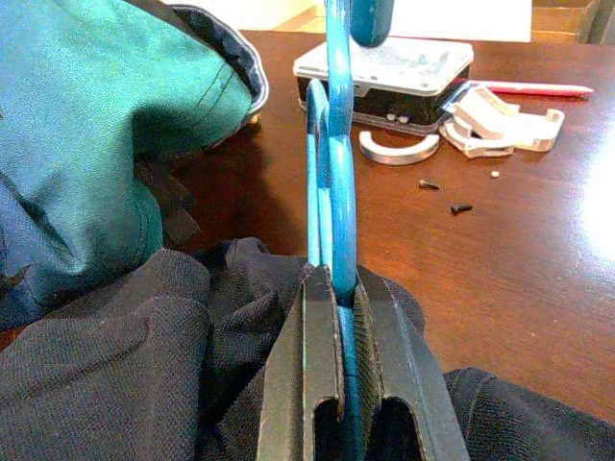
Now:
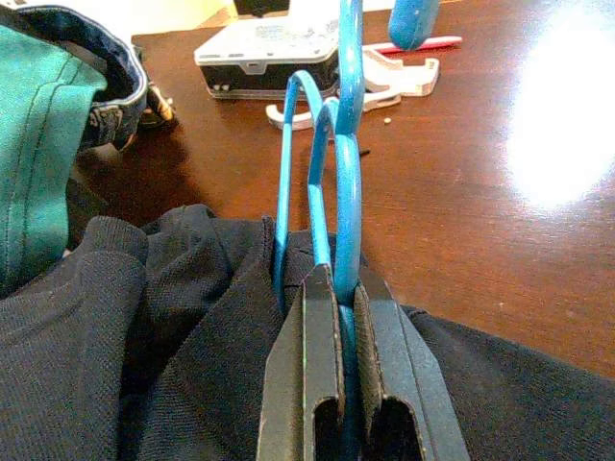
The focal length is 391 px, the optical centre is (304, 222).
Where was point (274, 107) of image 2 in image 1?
[368, 133]
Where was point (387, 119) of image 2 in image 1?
[495, 172]
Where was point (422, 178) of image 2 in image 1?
[533, 252]
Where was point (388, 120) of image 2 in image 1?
[496, 174]
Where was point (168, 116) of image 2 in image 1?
[253, 120]
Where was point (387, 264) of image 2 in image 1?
[483, 353]
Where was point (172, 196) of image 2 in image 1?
[248, 211]
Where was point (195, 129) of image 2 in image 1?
[281, 140]
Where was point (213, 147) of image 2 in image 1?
[297, 164]
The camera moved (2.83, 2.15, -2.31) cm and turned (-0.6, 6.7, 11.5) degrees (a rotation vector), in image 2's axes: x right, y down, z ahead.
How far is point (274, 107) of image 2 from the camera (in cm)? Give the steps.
In image 1: (368, 133)
Lens distortion: small
With the camera's turn undone = (368, 133) rotated by (0.6, -6.7, -11.5) degrees = (303, 123)
Shift in x = 303 - 274 = 29 px
Pixels from centre = 303 - 304 = -1 px
Depth = (focal length * move right - pixels from centre * move ahead) / shift = (391 * 2.83 - (-1) * (-2.31)) / 29 = (1106.53 - 2.31) / 29 = 1104.22 / 29 = 38.1 cm
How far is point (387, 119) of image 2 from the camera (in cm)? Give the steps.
In image 1: (495, 172)
Lens distortion: small
With the camera's turn undone = (495, 172) rotated by (0.6, -6.7, -11.5) degrees = (428, 139)
Shift in x = 428 - 387 = 41 px
Pixels from centre = 428 - 304 = 124 px
Depth = (focal length * move right - pixels from centre * move ahead) / shift = (391 * 2.83 - 124 * (-2.31)) / 41 = (1106.53 - (-286.44)) / 41 = 1392.97 / 41 = 34.0 cm
